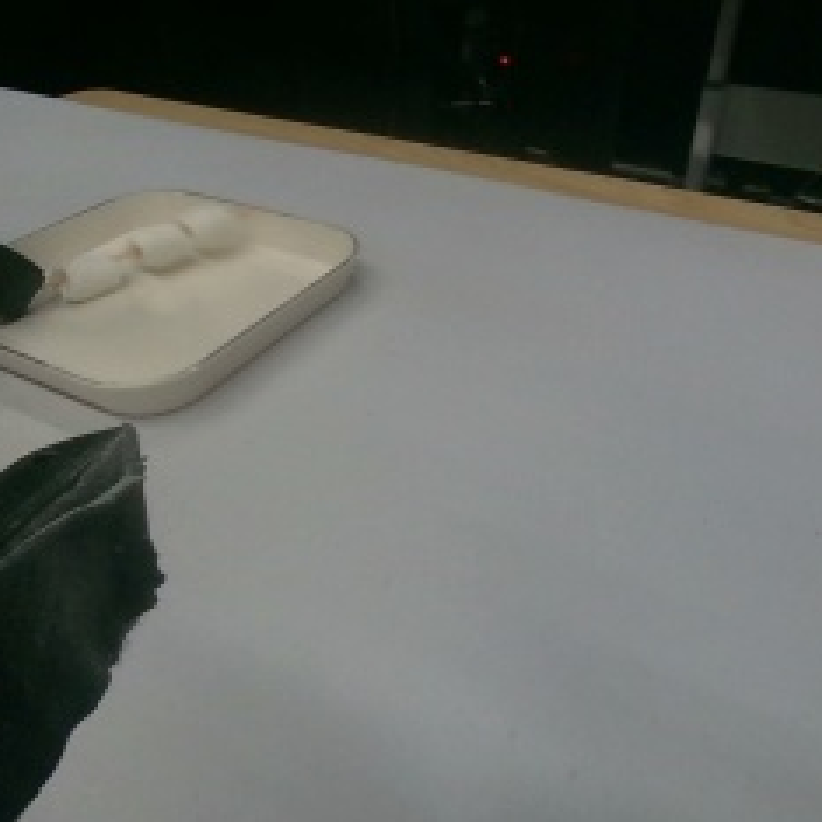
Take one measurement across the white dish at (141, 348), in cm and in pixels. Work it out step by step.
Real size ≈ 15.5 cm
Edges: (4, 370), (312, 220)
Size in the image = √((312 − 4)² + (370 − 220)²) = 343 px
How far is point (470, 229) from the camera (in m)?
0.407
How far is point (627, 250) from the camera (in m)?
0.388
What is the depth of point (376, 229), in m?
0.407
